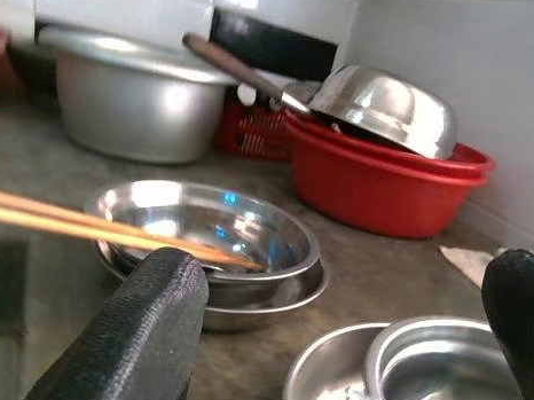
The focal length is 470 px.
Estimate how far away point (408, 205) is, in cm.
52.2
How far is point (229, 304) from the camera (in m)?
0.270
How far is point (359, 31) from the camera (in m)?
0.949
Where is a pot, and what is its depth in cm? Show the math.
Location: (135, 96)
Edges: (56, 86), (222, 111)
Apparent size = √((222 - 56)² + (111 - 86)²) = 168 px
Real size ≈ 19.1 cm
Depth = focal length · real size / apparent size = 470 · 19.1 / 168 = 53.4 cm
